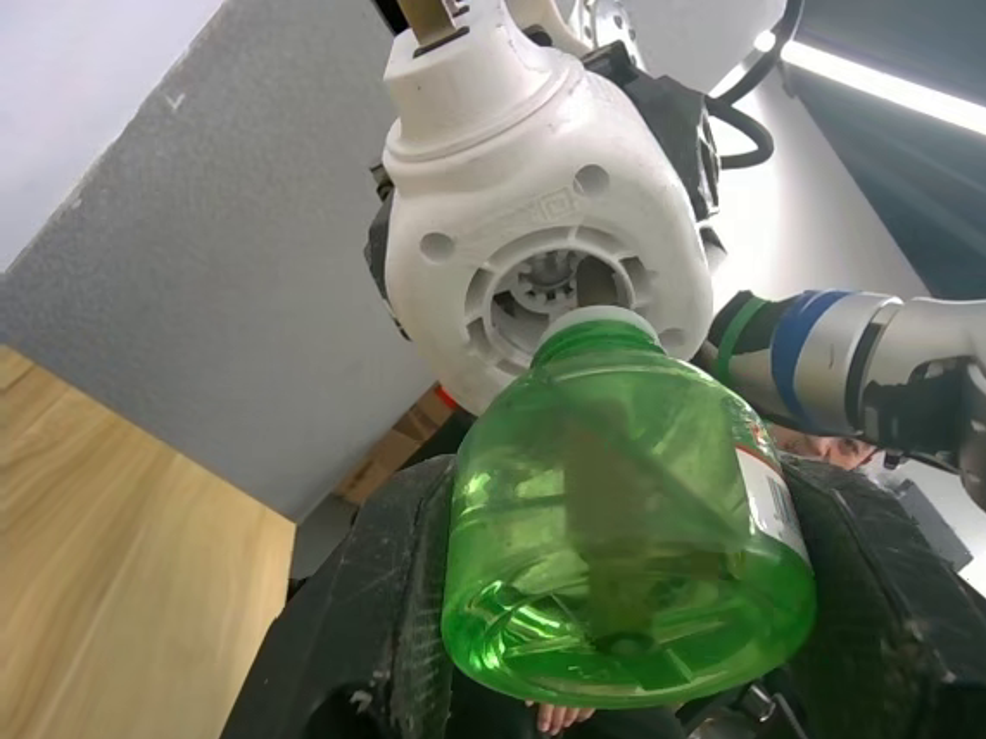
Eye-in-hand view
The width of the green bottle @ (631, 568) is 4.0cm.
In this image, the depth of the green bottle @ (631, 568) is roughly 6.9cm.
